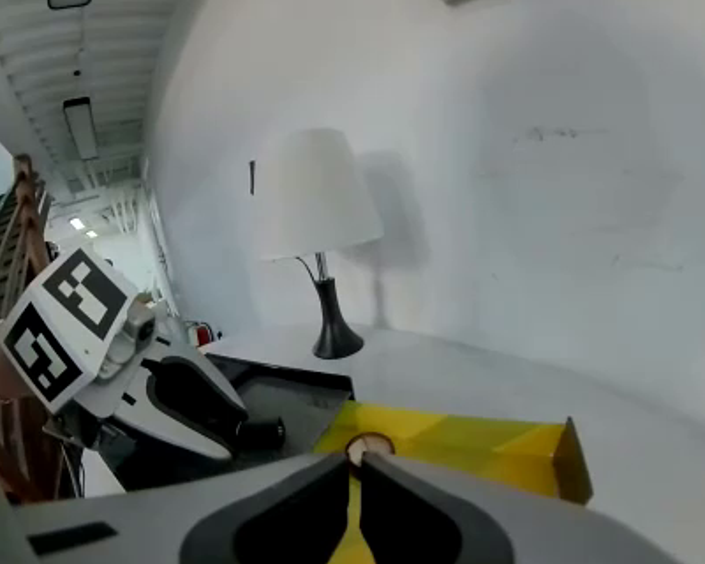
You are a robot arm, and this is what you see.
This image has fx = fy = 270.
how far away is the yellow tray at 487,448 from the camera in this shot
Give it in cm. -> 21.1
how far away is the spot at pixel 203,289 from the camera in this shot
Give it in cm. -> 176.5
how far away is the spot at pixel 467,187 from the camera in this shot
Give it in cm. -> 36.7
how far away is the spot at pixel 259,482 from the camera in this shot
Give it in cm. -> 6.8
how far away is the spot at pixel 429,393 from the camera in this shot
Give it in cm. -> 32.6
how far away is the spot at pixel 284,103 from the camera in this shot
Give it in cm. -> 60.8
